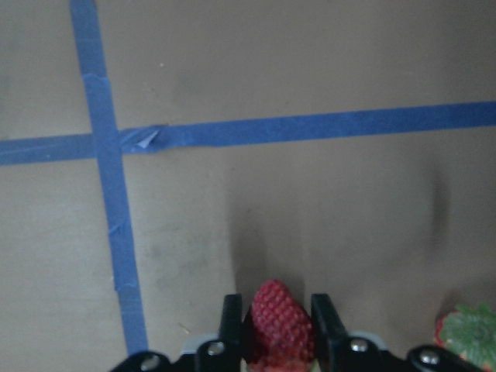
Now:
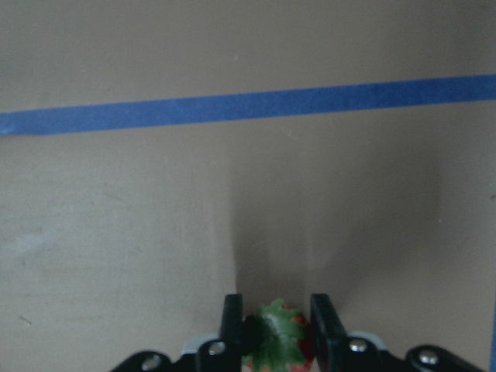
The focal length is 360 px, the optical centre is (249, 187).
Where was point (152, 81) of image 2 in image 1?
[328, 95]
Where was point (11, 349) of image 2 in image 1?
hidden
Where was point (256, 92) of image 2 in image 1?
[426, 106]
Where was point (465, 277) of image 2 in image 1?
out of view
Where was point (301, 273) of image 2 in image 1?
[454, 280]
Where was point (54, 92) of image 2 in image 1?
[234, 106]
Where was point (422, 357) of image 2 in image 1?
on the gripper
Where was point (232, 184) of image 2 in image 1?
[395, 193]
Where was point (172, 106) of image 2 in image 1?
[345, 119]
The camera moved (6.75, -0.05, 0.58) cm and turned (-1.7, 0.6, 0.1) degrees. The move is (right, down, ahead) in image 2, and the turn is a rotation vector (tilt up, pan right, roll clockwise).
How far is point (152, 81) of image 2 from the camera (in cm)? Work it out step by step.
Match in image 1: (328, 95)
Lens distortion: small
With the camera's turn undone = (328, 95) rotated by (1.7, -0.6, -0.1) degrees = (325, 84)
Parallax in x = 325 - 152 = 173 px
Pixels from centre = 325 - 249 = 76 px
Depth = (focal length * move right - pixels from centre * move ahead) / parallax = (360 * 6.75 - 76 * 0.58) / 173 = (2430 - 44.08) / 173 = 2385.92 / 173 = 13.8 cm
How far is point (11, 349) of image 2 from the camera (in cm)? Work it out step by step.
Match in image 1: hidden, so can't triangulate
Depth: about 16.1 cm
